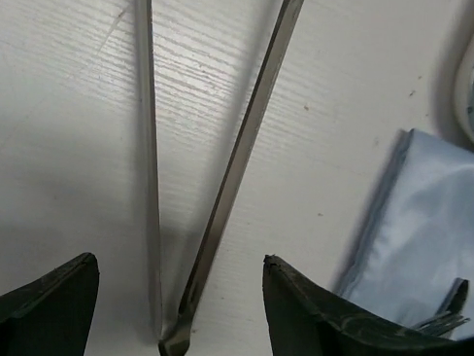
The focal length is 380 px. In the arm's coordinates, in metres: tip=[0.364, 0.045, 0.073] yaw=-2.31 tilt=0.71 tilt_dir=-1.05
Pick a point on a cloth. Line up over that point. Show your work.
Cloth: pixel (438, 224)
Where the gripper would land: (156, 230)
Offset right in the picture: about 0.173 m
Offset up in the picture: about -0.004 m
Picture right, in the arm's axes = (cos(yaw), sin(yaw)) = (cos(-2.31), sin(-2.31)) = (-0.674, -0.739)
Picture up, in the arm's axes = (-sin(yaw), cos(yaw)) = (0.739, -0.674)
Move = offset right * picture right + offset up * picture up = 0.173 * (-0.674, -0.739) + (-0.004) * (0.739, -0.674) = (-0.120, -0.125) m
New position = tip + move = (0.364, 0.045) + (-0.120, -0.125) = (0.244, -0.080) m
Length of the move = sqrt((-0.120)^2 + (-0.125)^2) = 0.173 m
Lined up before moving (within 0.02 m)? 0.173 >= 0.02, so no
